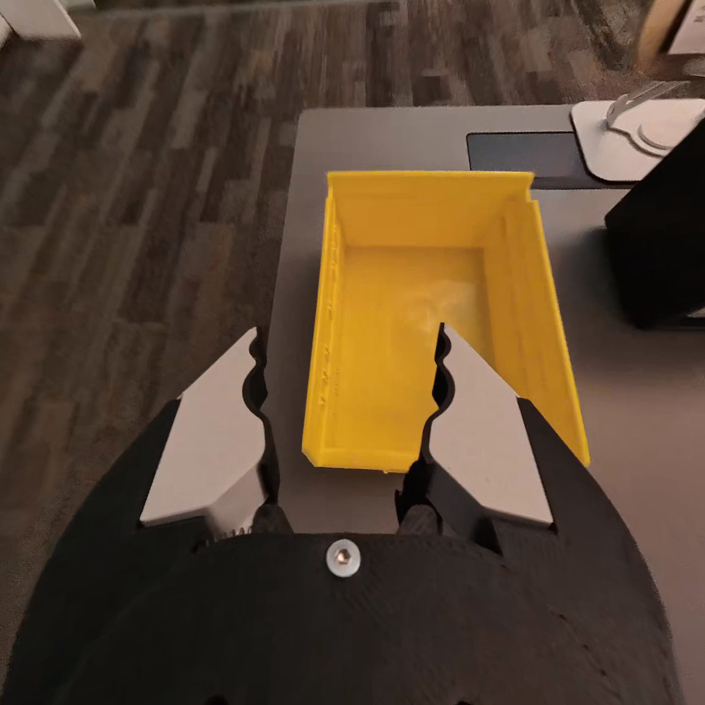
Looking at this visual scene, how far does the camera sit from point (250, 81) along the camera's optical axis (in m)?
1.691

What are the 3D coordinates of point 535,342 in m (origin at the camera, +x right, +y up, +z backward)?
(0.169, 0.010, -0.273)

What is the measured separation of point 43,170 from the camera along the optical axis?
5.036 feet

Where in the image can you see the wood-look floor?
(133, 191)

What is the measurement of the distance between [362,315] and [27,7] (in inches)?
128.69

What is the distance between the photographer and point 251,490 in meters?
0.069

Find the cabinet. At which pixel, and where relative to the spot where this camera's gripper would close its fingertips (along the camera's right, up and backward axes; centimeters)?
[664, 244], offset (32.7, 9.9, -15.7)

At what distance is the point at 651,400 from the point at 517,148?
1.295 feet

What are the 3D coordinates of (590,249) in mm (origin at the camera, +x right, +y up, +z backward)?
(313, 135, -389)

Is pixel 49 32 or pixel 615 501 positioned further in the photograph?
pixel 49 32

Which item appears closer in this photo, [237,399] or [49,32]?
[237,399]

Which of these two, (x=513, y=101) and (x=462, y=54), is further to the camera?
(x=462, y=54)

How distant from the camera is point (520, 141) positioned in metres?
0.457

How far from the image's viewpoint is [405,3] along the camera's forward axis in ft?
6.142

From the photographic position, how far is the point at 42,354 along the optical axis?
46.26 inches

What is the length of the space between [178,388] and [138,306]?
424 mm

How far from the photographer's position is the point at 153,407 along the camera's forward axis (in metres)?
1.078

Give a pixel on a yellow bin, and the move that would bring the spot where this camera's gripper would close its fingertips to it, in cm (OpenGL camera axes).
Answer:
(530, 290), offset (17.2, 4.6, -13.2)

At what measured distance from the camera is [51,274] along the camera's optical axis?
130.5 cm

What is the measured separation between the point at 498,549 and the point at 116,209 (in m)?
1.925
